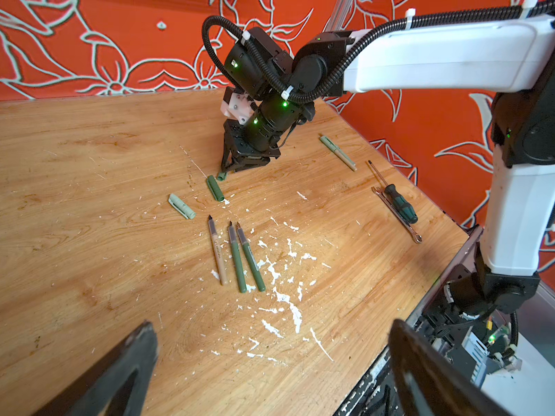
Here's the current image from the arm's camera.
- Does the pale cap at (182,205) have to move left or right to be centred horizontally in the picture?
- Right.
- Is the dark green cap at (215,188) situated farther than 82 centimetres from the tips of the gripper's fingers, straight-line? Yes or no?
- No.
